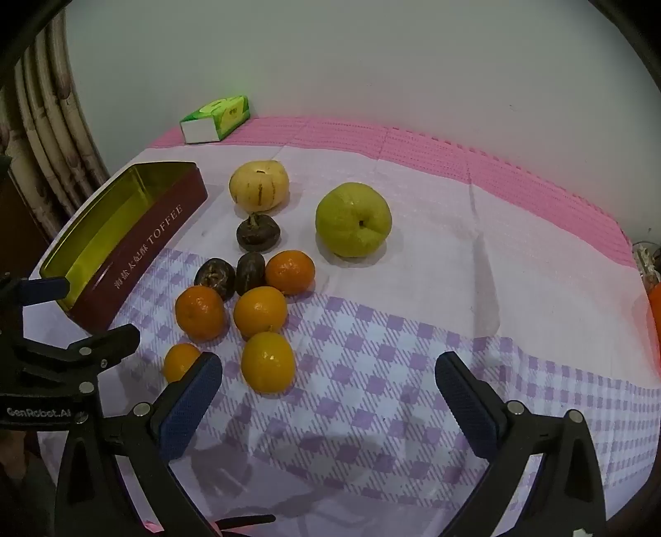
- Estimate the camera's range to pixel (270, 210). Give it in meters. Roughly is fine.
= 0.26
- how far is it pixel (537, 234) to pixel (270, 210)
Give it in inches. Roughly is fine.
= 13
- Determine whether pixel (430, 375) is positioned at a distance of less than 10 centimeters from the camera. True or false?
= False
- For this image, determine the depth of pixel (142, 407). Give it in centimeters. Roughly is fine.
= 6
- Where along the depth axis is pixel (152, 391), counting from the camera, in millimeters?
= 145
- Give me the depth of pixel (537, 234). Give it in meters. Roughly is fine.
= 0.25
